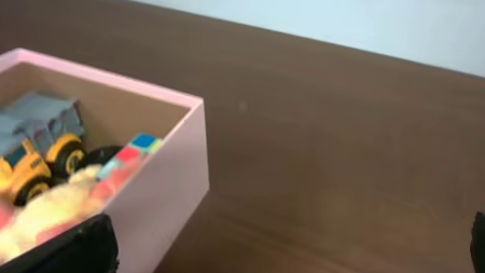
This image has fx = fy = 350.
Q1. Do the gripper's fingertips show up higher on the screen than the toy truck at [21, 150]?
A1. no

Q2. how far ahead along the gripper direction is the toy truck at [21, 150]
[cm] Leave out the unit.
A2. 15.8

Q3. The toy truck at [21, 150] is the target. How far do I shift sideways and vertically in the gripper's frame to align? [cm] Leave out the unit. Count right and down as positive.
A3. -20.7, 7.3

